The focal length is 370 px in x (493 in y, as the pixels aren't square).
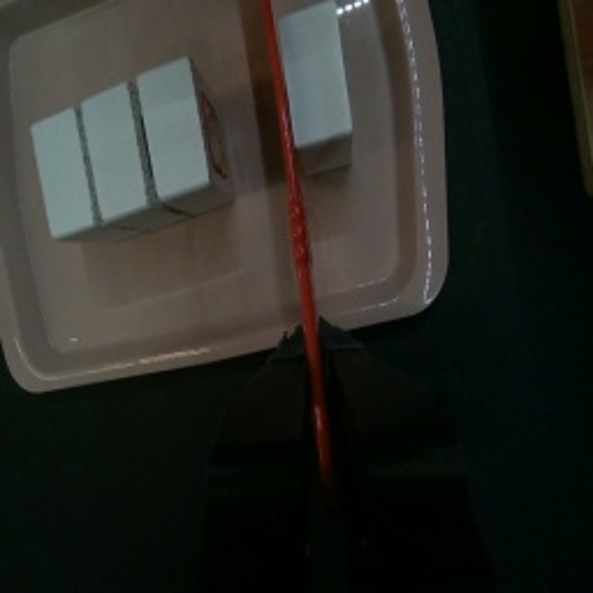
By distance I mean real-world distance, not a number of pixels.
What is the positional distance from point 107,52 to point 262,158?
0.352ft

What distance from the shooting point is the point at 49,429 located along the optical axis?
8.42 inches

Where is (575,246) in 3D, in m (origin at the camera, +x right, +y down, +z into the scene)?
(0.131, -0.018, 0.169)

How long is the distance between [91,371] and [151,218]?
78mm

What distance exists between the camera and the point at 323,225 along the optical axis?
7.40 inches

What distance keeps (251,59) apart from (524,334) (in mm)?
174

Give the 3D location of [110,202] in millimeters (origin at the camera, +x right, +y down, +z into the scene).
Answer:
(-85, -33, 165)

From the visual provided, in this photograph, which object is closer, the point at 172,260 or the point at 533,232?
the point at 533,232

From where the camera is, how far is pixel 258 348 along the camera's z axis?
0.611 ft

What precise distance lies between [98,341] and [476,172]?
215mm

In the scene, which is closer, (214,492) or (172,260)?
(214,492)

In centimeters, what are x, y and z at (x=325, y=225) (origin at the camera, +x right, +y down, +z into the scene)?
(1.5, -2.8, 18.8)

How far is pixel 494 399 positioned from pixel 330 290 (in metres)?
0.089

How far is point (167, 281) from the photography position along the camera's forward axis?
202mm

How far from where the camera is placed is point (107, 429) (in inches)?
8.17

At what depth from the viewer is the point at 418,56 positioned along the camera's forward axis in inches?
6.86

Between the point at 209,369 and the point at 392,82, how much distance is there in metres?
0.146

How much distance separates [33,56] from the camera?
0.716 ft

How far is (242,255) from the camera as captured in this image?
0.195 metres

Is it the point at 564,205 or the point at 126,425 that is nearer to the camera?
the point at 564,205

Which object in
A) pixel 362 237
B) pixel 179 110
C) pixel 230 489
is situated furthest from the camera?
pixel 362 237

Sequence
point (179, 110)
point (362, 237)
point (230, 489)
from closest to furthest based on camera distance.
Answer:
point (230, 489) < point (179, 110) < point (362, 237)

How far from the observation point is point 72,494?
211 millimetres
